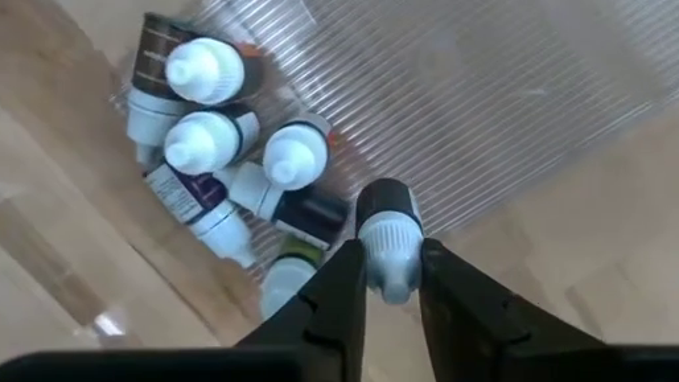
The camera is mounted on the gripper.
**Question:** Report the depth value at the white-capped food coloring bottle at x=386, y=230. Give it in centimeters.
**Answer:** 10.7

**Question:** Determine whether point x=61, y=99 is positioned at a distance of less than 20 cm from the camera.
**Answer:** yes

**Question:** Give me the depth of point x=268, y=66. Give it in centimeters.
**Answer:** 15.1

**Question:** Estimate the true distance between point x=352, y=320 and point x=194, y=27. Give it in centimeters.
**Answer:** 12.2

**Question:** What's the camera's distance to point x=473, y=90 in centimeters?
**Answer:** 14.9

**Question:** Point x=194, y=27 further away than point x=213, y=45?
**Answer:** yes

